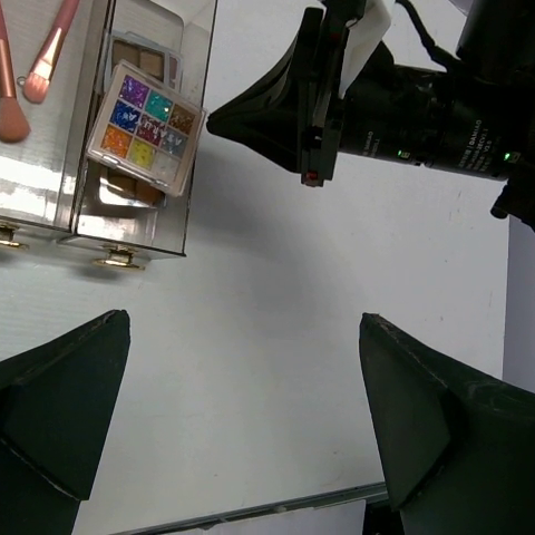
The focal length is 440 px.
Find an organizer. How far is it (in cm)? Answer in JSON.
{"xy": [124, 231], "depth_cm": 34.1}
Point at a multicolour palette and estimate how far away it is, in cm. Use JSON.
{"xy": [146, 130], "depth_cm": 30.5}
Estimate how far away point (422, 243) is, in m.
0.606
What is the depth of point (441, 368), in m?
0.094
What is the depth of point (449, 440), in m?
0.078
